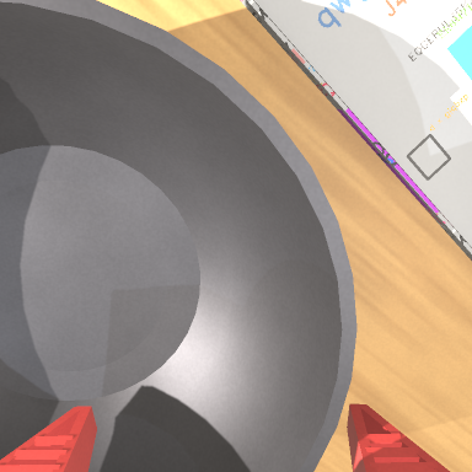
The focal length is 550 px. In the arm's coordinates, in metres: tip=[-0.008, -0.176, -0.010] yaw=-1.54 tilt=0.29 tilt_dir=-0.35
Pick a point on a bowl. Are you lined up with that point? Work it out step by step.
Bowl: at (125, 251)
Spot straight below the gripper: (220, 409)
Offset right in the image ≈ -0.022 m
Offset up in the image ≈ 0.040 m
Image right, in the arm's axes = (cos(yaw), sin(yaw)) = (cos(-1.54), sin(-1.54)) = (0.031, -1.000)
Image up, in the arm's axes = (-sin(yaw), cos(yaw)) = (1.000, 0.031)
Move = offset right × image right + offset up × image up = -0.022 × (0.031, -1.000) + 0.040 × (1.000, 0.031) = (0.039, 0.023) m
Target = tip + move = (-0.008, -0.176) + (0.039, 0.023) = (0.031, -0.153) m
Distance to move = √(0.039² + 0.023²) = 0.045 m
Lined up (within 0.02 m)? 0.045 ≥ 0.02, so no
